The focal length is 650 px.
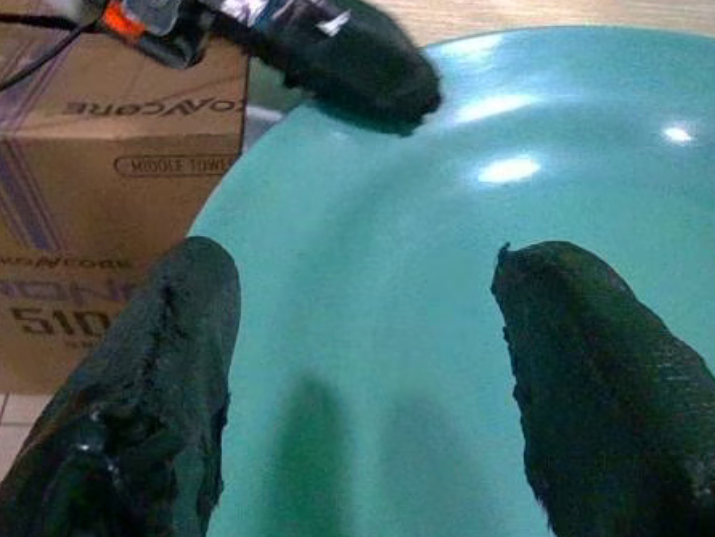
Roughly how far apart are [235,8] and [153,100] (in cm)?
33.1

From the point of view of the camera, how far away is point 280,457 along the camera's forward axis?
137 millimetres

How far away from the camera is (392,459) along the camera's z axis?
0.478ft

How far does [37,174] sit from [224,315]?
45.2cm

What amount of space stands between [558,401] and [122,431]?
0.166 feet

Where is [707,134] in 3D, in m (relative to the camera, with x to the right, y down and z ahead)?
(0.107, -0.041, 0.202)

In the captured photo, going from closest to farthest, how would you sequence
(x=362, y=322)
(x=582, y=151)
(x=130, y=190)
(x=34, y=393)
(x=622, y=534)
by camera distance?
(x=622, y=534), (x=362, y=322), (x=582, y=151), (x=130, y=190), (x=34, y=393)

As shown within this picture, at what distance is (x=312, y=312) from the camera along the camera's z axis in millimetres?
160

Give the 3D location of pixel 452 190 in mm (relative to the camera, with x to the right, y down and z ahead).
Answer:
(28, -23, 194)

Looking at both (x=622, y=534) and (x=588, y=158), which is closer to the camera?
(x=622, y=534)

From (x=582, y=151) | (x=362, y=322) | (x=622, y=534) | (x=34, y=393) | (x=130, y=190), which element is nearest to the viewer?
(x=622, y=534)

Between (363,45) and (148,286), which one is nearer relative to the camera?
(148,286)

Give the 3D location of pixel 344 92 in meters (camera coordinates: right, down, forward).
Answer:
(-0.004, -0.049, 0.177)

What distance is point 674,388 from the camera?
6.6 cm

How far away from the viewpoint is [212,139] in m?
0.453

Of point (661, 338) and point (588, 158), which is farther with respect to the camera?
point (588, 158)

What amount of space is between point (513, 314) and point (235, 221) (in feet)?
0.277

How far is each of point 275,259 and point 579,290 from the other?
9.3 cm

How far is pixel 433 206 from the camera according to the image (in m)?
0.191

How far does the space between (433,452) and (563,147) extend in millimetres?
106

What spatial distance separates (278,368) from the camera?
148 millimetres

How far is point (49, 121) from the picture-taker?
1.482 feet

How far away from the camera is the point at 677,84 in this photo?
0.662 ft
